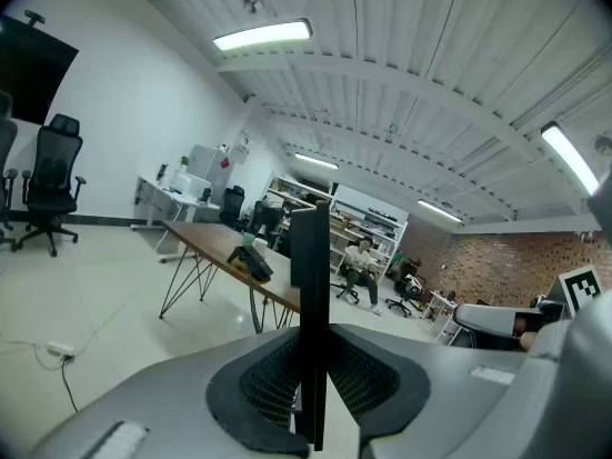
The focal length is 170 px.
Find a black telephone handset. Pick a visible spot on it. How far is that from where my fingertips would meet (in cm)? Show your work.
Where the fingertips would meet: at (317, 310), depth ≈ 11.0 cm
Black telephone handset: at (261, 272), depth ≈ 66.1 cm
Ahead = object depth - fingertip depth = 66.1 - 11.0 = 55.1 cm
Right of the fingertips ≈ -18.8 cm
Down from the fingertips ≈ 10.6 cm
Total distance = √(ahead² + right² + down²) = √(55.1² + (-18.8)² + 10.6²) = 59.2 cm
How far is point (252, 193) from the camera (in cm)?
371.5
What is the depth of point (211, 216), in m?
2.508
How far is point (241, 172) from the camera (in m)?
3.056
